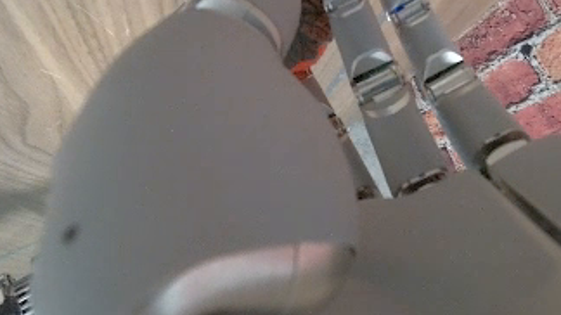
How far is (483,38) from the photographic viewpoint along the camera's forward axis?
54.5 centimetres

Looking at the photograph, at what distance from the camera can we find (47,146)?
0.280 metres

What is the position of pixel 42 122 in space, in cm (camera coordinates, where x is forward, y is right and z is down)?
(24.6, -14.2, -2.1)

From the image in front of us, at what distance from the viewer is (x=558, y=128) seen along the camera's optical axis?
0.498 m

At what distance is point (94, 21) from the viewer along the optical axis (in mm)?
182

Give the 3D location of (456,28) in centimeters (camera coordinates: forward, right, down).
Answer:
(51.7, 25.4, -17.1)

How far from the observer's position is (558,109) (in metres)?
0.486

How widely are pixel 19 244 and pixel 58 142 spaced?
254 millimetres

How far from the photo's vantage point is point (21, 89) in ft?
0.678

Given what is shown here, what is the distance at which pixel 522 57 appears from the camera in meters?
0.504

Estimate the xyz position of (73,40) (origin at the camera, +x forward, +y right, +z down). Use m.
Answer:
(0.189, -0.097, -0.052)

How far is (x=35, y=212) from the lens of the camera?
1.302ft

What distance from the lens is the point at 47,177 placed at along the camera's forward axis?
0.330 m
